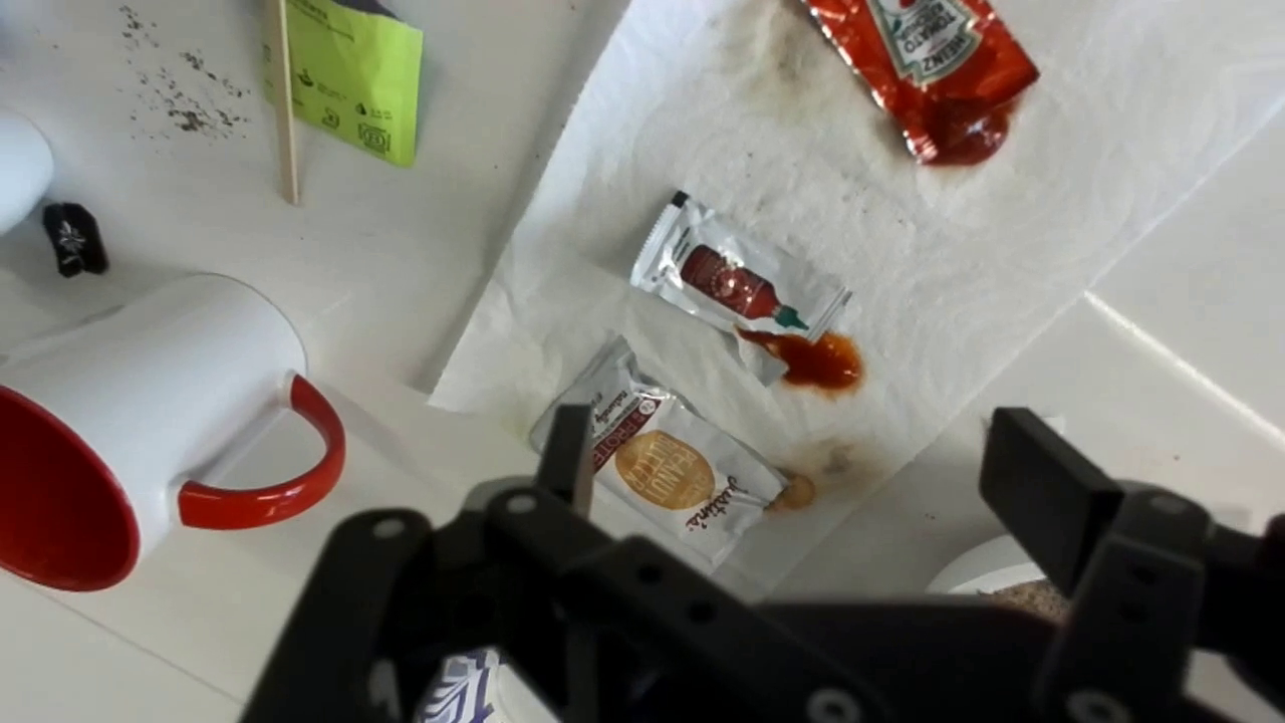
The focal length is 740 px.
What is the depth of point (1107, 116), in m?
0.224
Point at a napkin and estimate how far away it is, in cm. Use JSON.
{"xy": [725, 111], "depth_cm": 24.7}
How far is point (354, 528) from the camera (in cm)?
10.7
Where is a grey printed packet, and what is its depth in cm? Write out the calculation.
Location: (676, 465)
Endpoints: (570, 386), (742, 534)
Apparent size = sqrt((742 - 570)**2 + (534 - 386)**2) = 227 px
True size ~ 9.9 cm
Depth = focal length * true size / apparent size = 740 * 9.9 / 227 = 32.3 cm
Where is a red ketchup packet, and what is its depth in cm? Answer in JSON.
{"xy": [939, 58], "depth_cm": 22.5}
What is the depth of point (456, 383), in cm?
31.1
